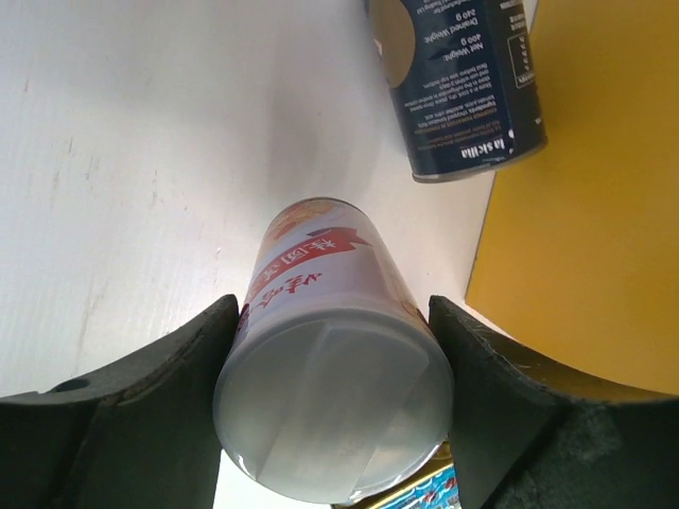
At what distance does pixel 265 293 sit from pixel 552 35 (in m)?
0.234

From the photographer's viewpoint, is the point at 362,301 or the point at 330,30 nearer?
the point at 362,301

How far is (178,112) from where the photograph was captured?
224 millimetres

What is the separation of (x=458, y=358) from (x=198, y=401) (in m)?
0.066

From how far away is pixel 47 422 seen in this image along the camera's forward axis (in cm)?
4.8

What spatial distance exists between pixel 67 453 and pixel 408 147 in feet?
0.669

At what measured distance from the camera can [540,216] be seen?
0.237 m

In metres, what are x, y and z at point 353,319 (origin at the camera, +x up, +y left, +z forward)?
(-0.016, -0.003, 0.100)

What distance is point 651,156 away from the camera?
0.574 feet

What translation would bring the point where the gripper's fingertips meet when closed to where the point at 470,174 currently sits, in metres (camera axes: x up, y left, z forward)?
(0.059, -0.065, 0.055)

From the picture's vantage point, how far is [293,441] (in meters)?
0.109

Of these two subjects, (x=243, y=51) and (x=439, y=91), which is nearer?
(x=439, y=91)

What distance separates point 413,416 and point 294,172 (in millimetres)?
173

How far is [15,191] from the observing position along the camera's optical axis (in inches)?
8.50

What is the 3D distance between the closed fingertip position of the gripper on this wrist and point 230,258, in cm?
12.4

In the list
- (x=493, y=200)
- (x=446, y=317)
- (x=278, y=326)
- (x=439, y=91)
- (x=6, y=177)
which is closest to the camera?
(x=278, y=326)

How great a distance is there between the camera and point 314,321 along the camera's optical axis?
100 millimetres

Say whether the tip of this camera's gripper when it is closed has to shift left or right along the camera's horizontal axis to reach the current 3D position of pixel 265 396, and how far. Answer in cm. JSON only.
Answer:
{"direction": "left", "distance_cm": 1.7}

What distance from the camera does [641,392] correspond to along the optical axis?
0.216 feet

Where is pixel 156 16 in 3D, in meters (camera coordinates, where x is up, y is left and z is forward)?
(0.123, 0.096, 0.210)

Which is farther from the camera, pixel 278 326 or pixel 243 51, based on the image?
pixel 243 51

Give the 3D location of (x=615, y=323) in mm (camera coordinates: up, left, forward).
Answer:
(-31, -123, 185)

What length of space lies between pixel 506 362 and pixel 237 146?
0.644ft

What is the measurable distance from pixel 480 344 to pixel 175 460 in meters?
0.071

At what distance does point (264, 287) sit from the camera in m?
0.126

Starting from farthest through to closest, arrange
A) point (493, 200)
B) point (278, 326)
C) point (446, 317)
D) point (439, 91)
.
point (493, 200)
point (439, 91)
point (446, 317)
point (278, 326)

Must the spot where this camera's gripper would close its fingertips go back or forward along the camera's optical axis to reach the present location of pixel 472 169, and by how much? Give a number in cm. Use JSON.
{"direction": "forward", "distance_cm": 5.2}
